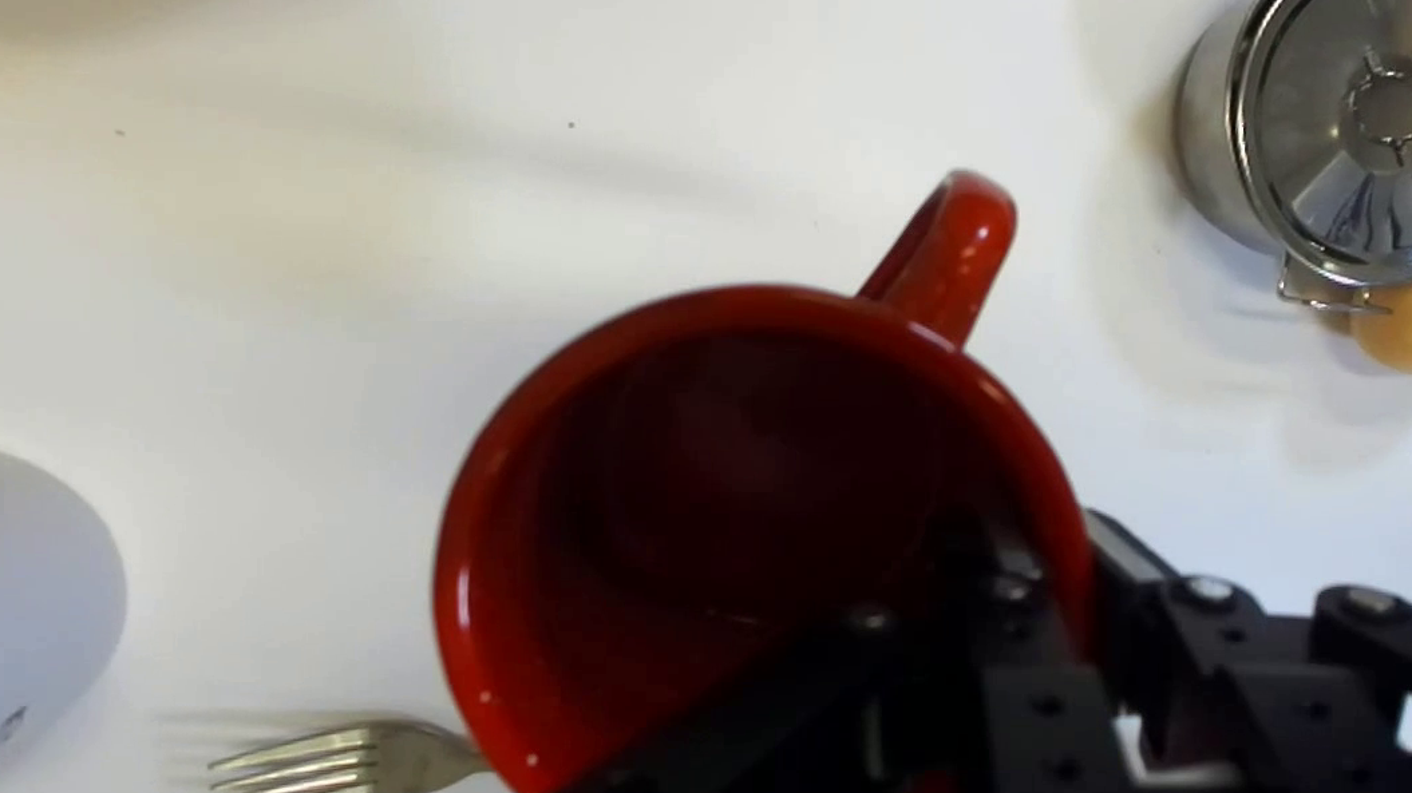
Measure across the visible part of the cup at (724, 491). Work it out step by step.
True size ≈ 8.6 cm
Edges: (436, 573), (1022, 408)
Size in pixels = √((1022 - 436)² + (573 - 408)²) = 609 px
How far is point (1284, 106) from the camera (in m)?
0.289
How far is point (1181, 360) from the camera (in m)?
0.333
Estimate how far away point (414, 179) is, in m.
0.278
